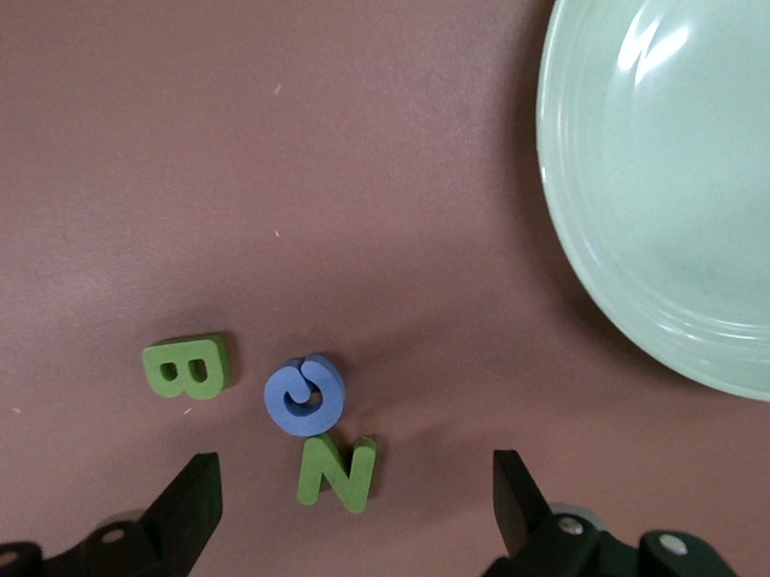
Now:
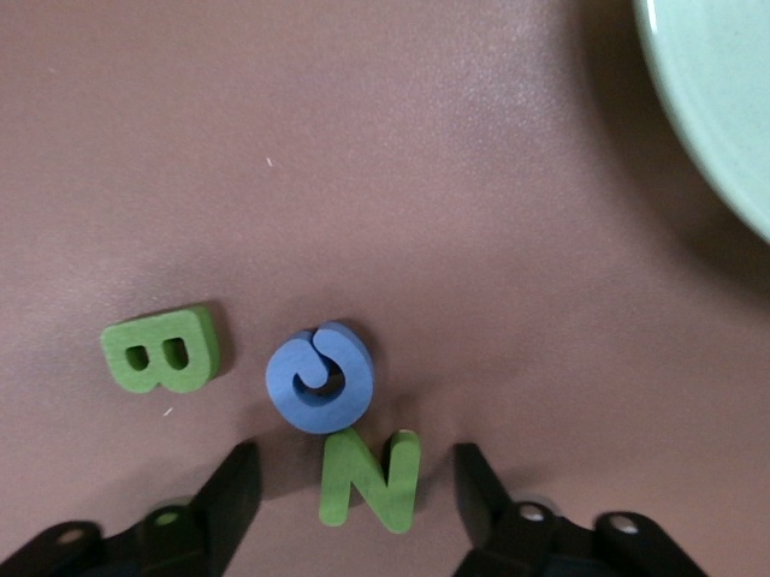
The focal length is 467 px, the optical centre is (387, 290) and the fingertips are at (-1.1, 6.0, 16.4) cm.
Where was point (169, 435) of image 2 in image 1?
[186, 428]
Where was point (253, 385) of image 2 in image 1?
[254, 395]
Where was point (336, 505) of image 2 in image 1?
[310, 489]
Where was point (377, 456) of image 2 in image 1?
[343, 455]
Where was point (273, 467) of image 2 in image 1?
[264, 457]
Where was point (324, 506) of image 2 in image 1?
[301, 489]
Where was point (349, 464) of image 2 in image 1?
[322, 460]
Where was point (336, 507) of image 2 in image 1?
[310, 491]
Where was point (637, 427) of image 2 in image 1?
[534, 445]
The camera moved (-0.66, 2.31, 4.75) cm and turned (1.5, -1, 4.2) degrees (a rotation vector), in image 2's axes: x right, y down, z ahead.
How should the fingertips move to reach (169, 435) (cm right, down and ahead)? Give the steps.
Match in image 1: (186, 428)
Lens distortion: small
With the camera's turn undone = (186, 428) rotated by (-1.5, 1, -4.2) degrees = (205, 454)
Disparity in x = 205 - 169 = 36 px
Pixels from centre = 205 - 387 = -182 px
Depth = (focal length × move right - pixels from centre × move ahead) / disparity = (467 × (-0.66) - (-182) × 4.75) / 36 = (-308.22 - (-864.5)) / 36 = 556.28 / 36 = 15.5 cm
Right of the camera = (x - centre x) × depth / focal length = (169 - 387) × 15.5 / 467 = -7.2 cm
Down from the camera = (y - centre y) × depth / focal length = (435 - 290) × 15.5 / 467 = 4.8 cm
From the fingertips = (right, down, depth) - fingertips = (-7.2, 4.8, 15.5) - (-1.1, 6.0, 16.4) = (-6.1, -1.2, -0.9) cm
Between the fingers? no
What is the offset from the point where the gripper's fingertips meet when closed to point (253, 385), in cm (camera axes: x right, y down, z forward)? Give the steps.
Match in image 1: (254, 395)
Lens distortion: small
With the camera's turn undone = (254, 395) rotated by (-1.5, 1, -4.2) degrees = (270, 417)
Disparity in y = 417 - 385 = 32 px
Pixels from centre = 417 - 290 = 127 px
Depth = (focal length × move down - pixels from centre × move ahead) / disparity = (467 × 2.31 - 127 × 4.75) / 32 = (1078.77 - 603.25) / 32 = 475.52 / 32 = 14.9 cm
Right of the camera = (x - centre x) × depth / focal length = (253 - 387) × 14.9 / 467 = -4.3 cm
Down from the camera = (y - centre y) × depth / focal length = (385 - 290) × 14.9 / 467 = 3.0 cm
From the fingertips = (right, down, depth) - fingertips = (-4.3, 3.0, 14.9) - (-1.1, 6.0, 16.4) = (-3.2, -3.0, -1.5) cm
Between the fingers? no
